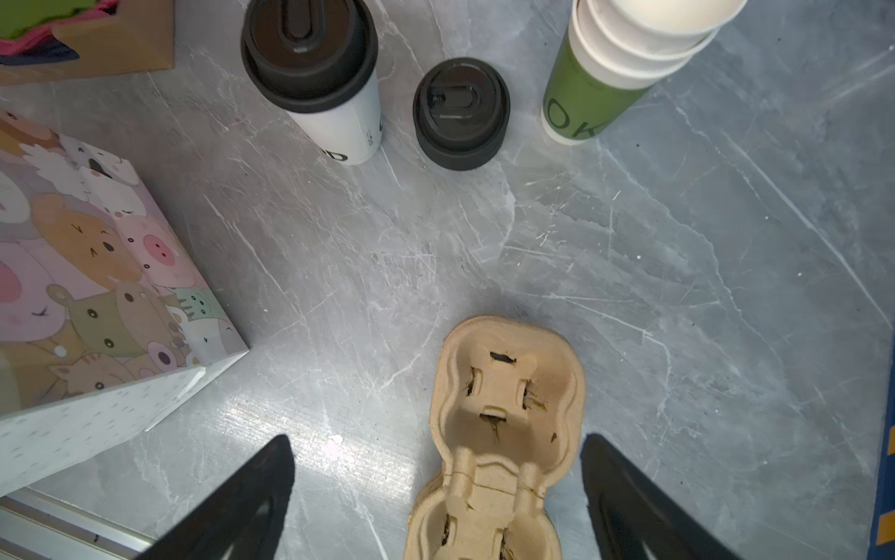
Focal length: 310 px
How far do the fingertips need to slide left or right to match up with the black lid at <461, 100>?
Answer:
0.026 m right
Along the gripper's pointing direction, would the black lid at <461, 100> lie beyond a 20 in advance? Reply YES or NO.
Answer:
NO
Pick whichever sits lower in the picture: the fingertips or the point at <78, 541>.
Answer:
the point at <78, 541>
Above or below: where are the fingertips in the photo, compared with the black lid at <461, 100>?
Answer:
below
